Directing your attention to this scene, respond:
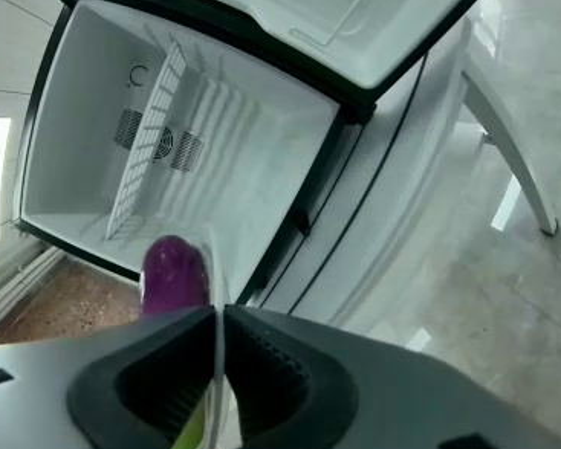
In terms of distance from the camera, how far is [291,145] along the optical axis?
421 mm

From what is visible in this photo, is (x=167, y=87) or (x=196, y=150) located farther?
(x=196, y=150)

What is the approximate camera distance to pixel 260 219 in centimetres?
43.1

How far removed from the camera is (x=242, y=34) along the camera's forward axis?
21.1 cm

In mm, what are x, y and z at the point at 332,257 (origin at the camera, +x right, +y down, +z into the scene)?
(73, 46, 327)

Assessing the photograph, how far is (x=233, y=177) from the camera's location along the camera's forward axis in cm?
53.8

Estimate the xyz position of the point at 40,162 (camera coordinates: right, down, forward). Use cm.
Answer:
(-39.1, -9.6, 24.3)

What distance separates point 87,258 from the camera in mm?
310

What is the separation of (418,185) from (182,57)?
0.418m

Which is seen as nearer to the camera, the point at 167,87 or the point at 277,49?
the point at 277,49

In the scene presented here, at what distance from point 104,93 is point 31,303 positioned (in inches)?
137.70

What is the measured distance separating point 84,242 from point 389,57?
1.661ft

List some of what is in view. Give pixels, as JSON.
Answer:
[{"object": "eggplant", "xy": [173, 269]}]

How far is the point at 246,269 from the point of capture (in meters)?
0.409

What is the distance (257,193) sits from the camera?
51.0 centimetres

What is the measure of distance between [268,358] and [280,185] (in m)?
0.343

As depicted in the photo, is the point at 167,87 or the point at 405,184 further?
the point at 167,87

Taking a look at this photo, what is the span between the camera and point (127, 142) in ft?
1.425
